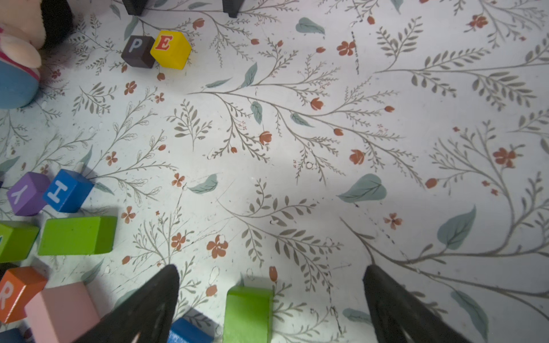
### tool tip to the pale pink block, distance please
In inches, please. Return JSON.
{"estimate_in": 6.6}

